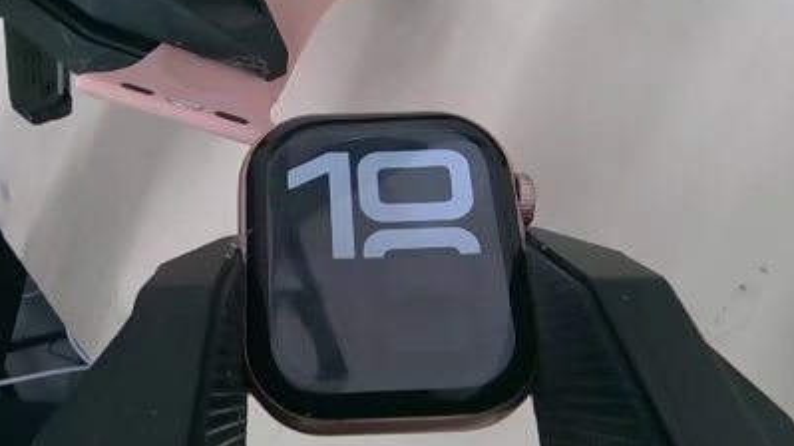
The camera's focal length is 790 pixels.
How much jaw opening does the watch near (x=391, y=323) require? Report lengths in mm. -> roughly 33 millimetres
